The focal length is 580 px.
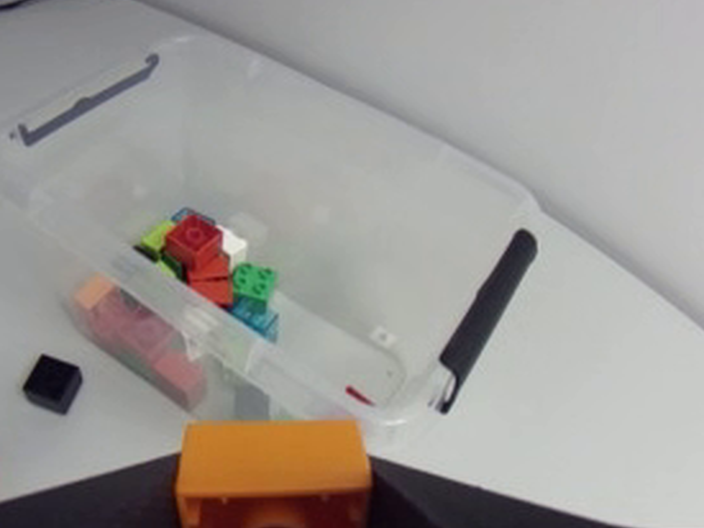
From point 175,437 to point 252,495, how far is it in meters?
0.311

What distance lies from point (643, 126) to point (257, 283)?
39.3cm

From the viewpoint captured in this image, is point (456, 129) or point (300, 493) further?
point (456, 129)

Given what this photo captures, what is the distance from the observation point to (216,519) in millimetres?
91

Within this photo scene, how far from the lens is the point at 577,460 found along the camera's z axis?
418 millimetres

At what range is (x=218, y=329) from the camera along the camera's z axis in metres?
0.229

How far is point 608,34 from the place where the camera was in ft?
1.569

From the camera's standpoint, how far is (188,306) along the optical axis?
23.2 cm

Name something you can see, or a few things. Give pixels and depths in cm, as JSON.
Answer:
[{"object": "orange brick", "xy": [275, 511], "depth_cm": 9.1}]

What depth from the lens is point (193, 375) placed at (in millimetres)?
315

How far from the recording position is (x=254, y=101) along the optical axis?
38.8 centimetres

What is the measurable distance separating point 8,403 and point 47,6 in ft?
2.368

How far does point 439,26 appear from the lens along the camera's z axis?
23.03 inches

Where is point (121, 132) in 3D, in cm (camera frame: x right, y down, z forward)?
(-15.8, -9.5, 37.8)

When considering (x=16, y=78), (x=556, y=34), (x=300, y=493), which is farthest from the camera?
(x=16, y=78)

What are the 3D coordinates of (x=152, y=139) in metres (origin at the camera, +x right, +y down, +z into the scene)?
(-0.146, -0.095, 0.409)

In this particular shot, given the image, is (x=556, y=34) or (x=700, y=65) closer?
(x=700, y=65)

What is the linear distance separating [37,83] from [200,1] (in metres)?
0.268
